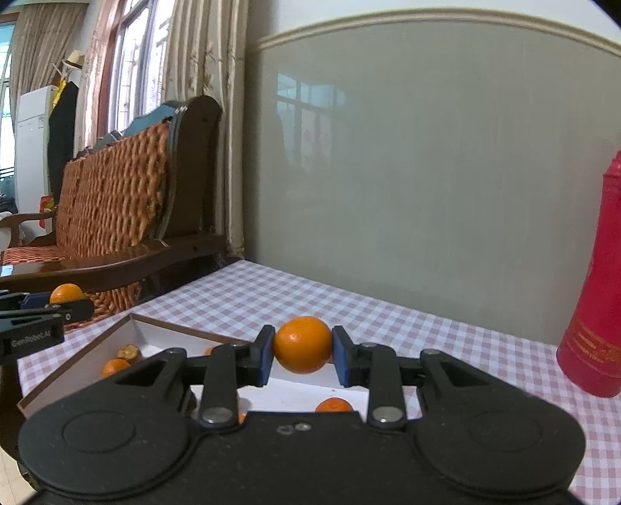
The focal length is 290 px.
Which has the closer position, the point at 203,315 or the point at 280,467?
the point at 280,467

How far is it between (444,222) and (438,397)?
44.6 cm

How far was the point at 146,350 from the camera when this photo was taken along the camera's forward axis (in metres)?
0.33

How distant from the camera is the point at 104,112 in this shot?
1351 millimetres

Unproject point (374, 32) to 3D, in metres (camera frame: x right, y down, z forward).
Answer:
(0.135, -0.440, 0.408)

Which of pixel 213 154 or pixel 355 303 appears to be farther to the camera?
pixel 213 154

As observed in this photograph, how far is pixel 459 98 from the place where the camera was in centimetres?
36.9

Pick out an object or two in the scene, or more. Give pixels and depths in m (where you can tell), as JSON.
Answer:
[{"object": "red thermos", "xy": [598, 310]}, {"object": "pink-checked cloth", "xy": [388, 310], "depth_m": 0.469}]

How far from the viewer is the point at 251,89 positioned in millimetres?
605

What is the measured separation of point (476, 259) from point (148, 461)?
0.51 meters

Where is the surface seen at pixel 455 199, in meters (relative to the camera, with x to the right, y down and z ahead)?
(0.252, -0.107, 0.425)

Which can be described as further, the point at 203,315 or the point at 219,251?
the point at 219,251

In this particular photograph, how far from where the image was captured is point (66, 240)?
110.8 centimetres

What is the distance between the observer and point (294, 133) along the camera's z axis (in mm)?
573

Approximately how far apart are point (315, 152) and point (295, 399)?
46.1 cm

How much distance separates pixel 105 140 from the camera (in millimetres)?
934

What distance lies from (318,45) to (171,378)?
64.1 centimetres

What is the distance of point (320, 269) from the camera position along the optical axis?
0.62 m
